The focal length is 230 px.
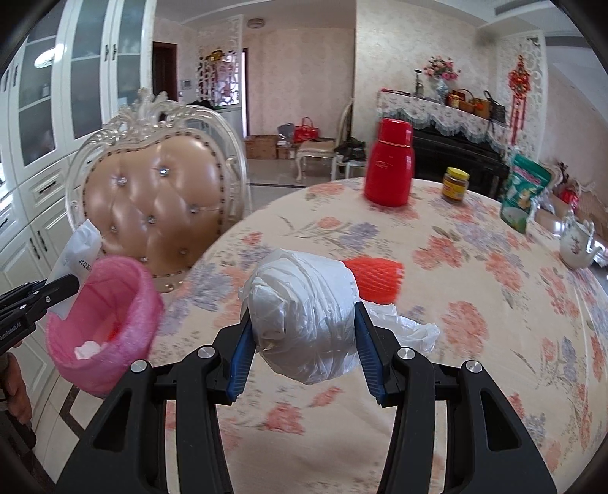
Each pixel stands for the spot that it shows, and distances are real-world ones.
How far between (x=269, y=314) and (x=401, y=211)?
22.98 inches

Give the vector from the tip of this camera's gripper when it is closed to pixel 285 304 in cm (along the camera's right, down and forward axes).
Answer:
(-0.9, -1.6, -3.9)

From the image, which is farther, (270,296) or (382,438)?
(382,438)

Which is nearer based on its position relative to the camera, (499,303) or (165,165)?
(499,303)

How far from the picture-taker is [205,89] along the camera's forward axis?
8.366ft

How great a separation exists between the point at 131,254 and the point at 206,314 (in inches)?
15.99

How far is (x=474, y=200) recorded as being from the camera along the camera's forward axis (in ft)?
2.33

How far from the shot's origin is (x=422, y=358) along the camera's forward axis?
71 mm

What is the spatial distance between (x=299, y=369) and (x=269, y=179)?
125.16 inches

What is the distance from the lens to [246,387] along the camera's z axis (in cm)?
22.5

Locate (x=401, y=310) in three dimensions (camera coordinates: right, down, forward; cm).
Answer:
(14.4, 8.8, 32.2)

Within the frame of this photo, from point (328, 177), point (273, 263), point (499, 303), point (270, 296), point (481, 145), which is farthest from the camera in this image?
point (328, 177)

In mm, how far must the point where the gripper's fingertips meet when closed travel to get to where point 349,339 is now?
34

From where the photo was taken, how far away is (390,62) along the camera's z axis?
5.914ft

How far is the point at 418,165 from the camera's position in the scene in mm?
2028

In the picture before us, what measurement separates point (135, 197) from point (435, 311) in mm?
685

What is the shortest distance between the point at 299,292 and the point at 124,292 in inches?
18.29

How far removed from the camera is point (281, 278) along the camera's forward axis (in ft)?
0.32

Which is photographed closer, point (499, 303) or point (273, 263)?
point (273, 263)

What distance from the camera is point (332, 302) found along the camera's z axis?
0.10 m

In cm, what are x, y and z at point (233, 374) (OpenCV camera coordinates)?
(-2.4, 4.1, 6.8)

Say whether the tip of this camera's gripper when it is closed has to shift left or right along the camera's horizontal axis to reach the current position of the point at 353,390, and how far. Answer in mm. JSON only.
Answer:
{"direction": "right", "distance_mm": 53}

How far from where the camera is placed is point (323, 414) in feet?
0.66

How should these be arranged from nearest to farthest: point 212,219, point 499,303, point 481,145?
point 499,303
point 212,219
point 481,145

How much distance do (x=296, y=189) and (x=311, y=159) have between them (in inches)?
26.56

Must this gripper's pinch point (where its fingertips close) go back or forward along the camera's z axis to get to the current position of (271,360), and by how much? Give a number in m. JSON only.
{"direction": "back", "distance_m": 0.027}

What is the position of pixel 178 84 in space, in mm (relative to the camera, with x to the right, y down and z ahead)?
(-1693, -2227, 2194)
